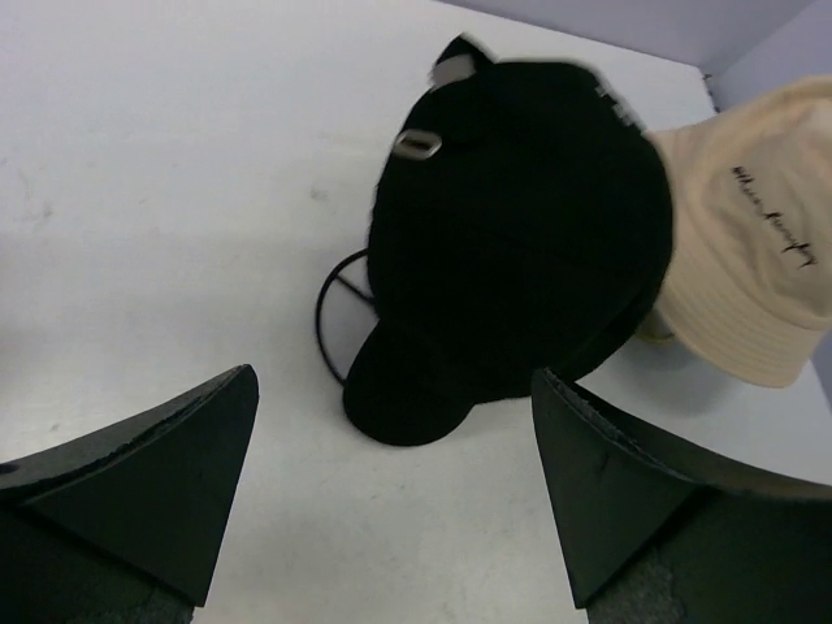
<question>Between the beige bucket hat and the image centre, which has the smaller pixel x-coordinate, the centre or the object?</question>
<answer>The centre</answer>
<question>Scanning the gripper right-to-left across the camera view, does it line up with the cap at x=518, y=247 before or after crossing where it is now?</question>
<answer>Before</answer>
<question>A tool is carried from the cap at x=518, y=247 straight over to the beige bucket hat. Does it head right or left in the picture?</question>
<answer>Right</answer>
